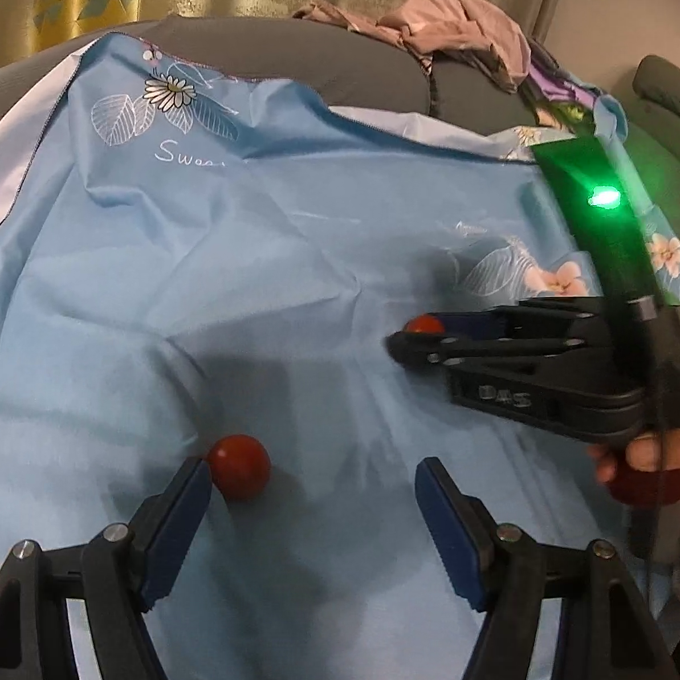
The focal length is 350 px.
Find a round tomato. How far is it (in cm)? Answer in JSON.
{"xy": [240, 465], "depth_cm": 13.6}
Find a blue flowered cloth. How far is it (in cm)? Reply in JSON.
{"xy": [260, 256], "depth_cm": 19.8}
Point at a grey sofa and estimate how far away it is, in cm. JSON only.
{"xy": [374, 74], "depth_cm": 35.2}
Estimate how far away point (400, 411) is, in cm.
18.6
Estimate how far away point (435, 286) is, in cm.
21.9
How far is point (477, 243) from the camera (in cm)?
26.7
